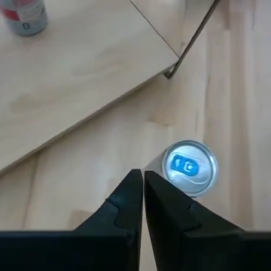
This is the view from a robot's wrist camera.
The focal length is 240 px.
**Question:** Estimate the camera's range to the point at (244,11). Reply in plain English.
**Answer:** I'd estimate 18.7in.

**Question:** Which is the more faraway one, the point at (111,27) or the blue-topped can at (188,168)? Reply in plain English.
**Answer:** That's the point at (111,27).

**Question:** Work out how far the point at (194,177) is from the camera's viewpoint. Reply in plain English.
**Answer:** I'd estimate 8.6in.

**Question:** What's the distance from my viewpoint to the point at (224,190)? Reply in plain English.
**Answer:** 14.2in from the camera.

**Question:** The point at (217,67) — depth? Reply in plain English.
**Answer:** The camera is 16.7in from the point at (217,67).

**Question:** I'd like to know how much farther the point at (105,23) is than the point at (197,161) from where the camera is. Reply in plain English.
**Answer:** by 5.2in

**Question:** Can you measure the blue-topped can at (188,168) to the point at (224,190)? Reply in plain English.
**Answer:** roughly 6.7in

**Question:** How far do you reckon the point at (197,161) is from the point at (244,11)? Reply in plain English.
**Answer:** About 15.3in, straight-line.

